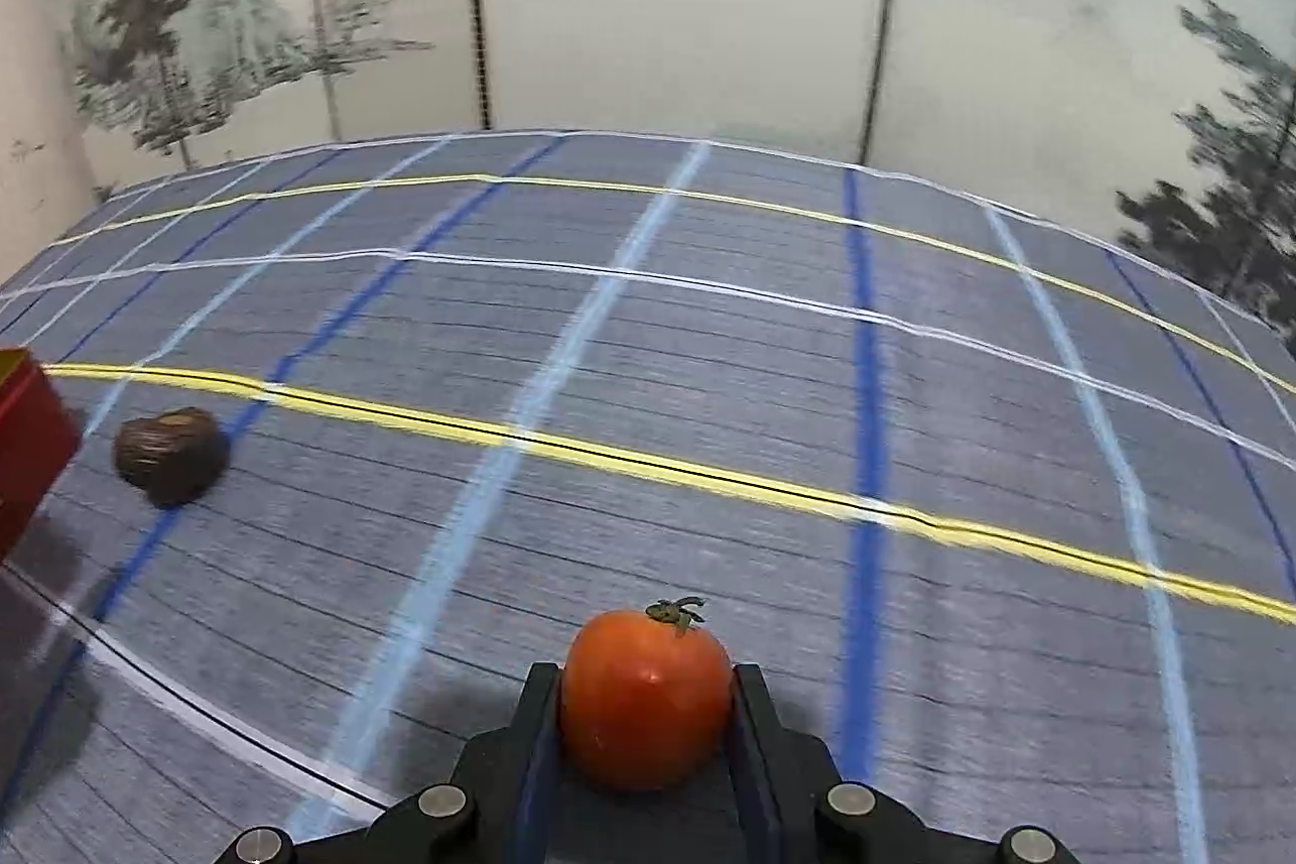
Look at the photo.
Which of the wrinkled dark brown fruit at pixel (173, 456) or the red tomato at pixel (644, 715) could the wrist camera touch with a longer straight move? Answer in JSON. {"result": "the wrinkled dark brown fruit"}
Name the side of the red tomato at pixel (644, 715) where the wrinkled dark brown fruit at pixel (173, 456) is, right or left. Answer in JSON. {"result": "left"}
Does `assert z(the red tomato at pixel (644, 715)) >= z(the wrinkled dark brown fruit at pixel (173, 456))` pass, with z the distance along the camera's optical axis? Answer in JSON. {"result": "no"}
